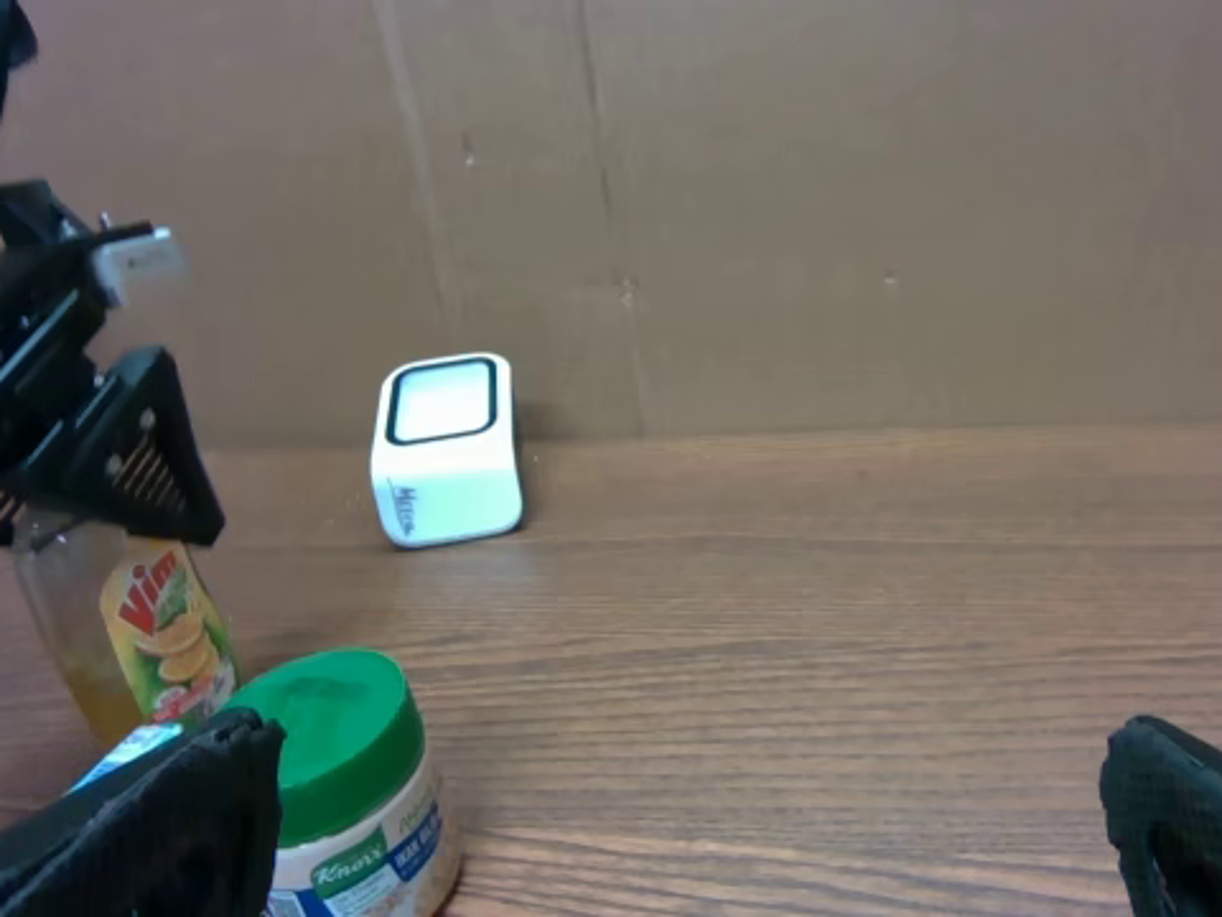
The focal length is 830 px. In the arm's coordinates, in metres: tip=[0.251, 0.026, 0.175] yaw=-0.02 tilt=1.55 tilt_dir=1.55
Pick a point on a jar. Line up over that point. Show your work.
Jar: pixel (367, 857)
Where the gripper would land: below the image
Offset right in the image ≈ -0.124 m
Offset up in the image ≈ 0.107 m
Image right, in the arm's axes = (cos(yaw), sin(yaw)) = (cos(-0.02), sin(-0.02)) = (1.000, -0.020)
Image up, in the arm's axes = (-sin(yaw), cos(yaw)) = (0.020, 1.000)
Move = offset right × image right + offset up × image up = -0.124 × (1.000, -0.020) + 0.107 × (0.020, 1.000) = (-0.122, 0.109) m
Target = tip + move = (0.251, 0.026) + (-0.122, 0.109) = (0.129, 0.135) m
Length of the move = √((-0.122)² + 0.109²) = 0.164 m
Lined up before the move (within 0.02 m)? 0.164 ≥ 0.02, so no
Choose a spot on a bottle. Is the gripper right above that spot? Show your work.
Bottle: pixel (123, 610)
Where the gripper would land: below the image
Offset right in the image ≈ -0.246 m
Offset up in the image ≈ 0.193 m
Image right, in the arm's axes = (cos(yaw), sin(yaw)) = (cos(-0.02), sin(-0.02)) = (1.000, -0.020)
Image up, in the arm's axes = (-sin(yaw), cos(yaw)) = (0.020, 1.000)
Move = offset right × image right + offset up × image up = -0.246 × (1.000, -0.020) + 0.193 × (0.020, 1.000) = (-0.242, 0.198) m
Target = tip + move = (0.251, 0.026) + (-0.242, 0.198) = (0.009, 0.224) m
Length of the move = √((-0.242)² + 0.198²) = 0.313 m
Lined up (within 0.02 m)? 0.313 ≥ 0.02, so no
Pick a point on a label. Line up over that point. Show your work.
Label: pixel (169, 635)
Where the gripper would land: below the image
Offset right in the image ≈ -0.238 m
Offset up in the image ≈ 0.199 m
Image right, in the arm's axes = (cos(yaw), sin(yaw)) = (cos(-0.02), sin(-0.02)) = (1.000, -0.020)
Image up, in the arm's axes = (-sin(yaw), cos(yaw)) = (0.020, 1.000)
Move = offset right × image right + offset up × image up = -0.238 × (1.000, -0.020) + 0.199 × (0.020, 1.000) = (-0.234, 0.204) m
Target = tip + move = (0.251, 0.026) + (-0.234, 0.204) = (0.017, 0.230) m
Length of the move = √((-0.234)² + 0.204²) = 0.310 m
Lined up before the move (within 0.02 m)? 0.310 ≥ 0.02, so no
